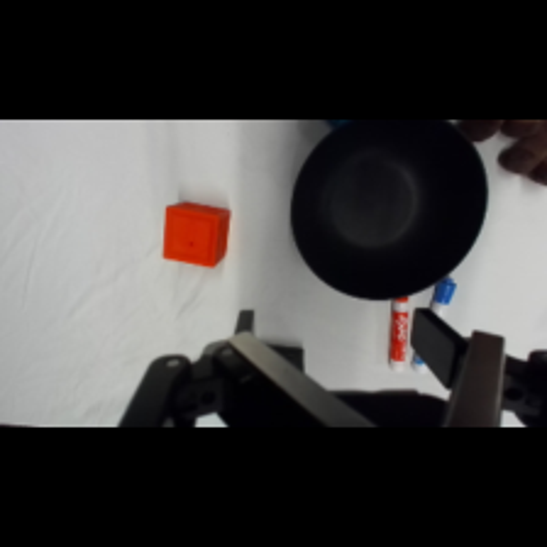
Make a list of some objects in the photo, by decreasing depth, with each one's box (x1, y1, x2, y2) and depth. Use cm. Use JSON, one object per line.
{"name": "red marker", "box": [391, 298, 410, 371], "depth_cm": 35.5}
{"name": "blue marker", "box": [413, 278, 457, 374], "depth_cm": 33.2}
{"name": "black bowl", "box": [293, 120, 488, 300], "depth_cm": 32.7}
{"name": "red cube", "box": [164, 203, 230, 269], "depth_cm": 30.2}

